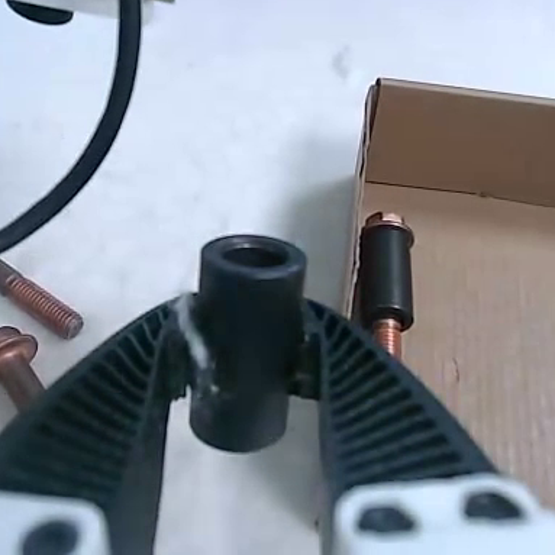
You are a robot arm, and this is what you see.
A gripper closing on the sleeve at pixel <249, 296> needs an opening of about 2.2 centimeters.
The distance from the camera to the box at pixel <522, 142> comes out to 30.1 centimeters.
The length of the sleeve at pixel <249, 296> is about 4.2 centimeters.
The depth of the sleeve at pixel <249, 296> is 11.6 centimeters.
